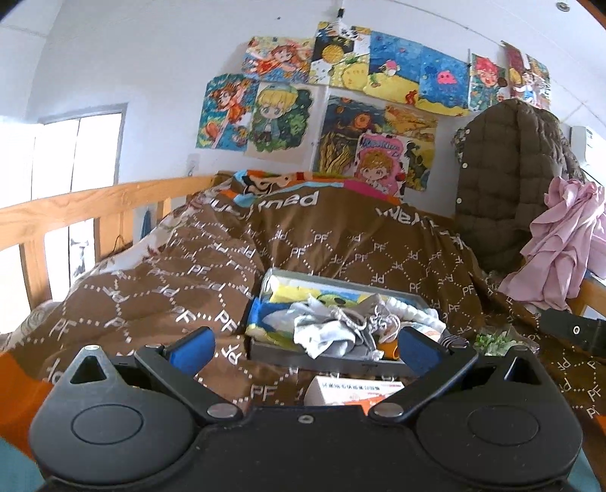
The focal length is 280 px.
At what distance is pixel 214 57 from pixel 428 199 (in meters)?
1.237

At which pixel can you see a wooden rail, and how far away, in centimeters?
(76,208), 34.9 centimeters

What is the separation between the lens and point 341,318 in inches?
16.11

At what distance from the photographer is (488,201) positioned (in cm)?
83.8

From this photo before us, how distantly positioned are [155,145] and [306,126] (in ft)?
2.476

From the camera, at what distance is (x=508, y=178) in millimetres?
761

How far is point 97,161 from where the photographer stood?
4.005ft

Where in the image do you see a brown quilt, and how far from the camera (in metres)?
(303, 250), 0.679 metres

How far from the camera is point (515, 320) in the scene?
0.520m

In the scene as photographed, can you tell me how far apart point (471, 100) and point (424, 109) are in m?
0.292

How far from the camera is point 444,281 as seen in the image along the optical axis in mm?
667

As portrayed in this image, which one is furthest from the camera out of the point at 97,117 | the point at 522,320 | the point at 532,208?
the point at 97,117

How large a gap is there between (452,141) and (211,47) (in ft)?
4.075

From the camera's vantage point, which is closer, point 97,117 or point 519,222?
point 519,222

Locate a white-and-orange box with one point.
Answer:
[352, 392]

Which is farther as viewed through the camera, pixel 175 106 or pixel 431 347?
pixel 175 106

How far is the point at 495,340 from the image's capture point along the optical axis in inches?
16.72

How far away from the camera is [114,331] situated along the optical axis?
23.0 cm

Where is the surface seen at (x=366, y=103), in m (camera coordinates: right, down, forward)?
(0.265, -0.707, 1.106)

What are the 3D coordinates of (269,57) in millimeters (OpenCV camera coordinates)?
(-173, -938, 1048)

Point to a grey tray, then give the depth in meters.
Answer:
(326, 358), 0.370 meters
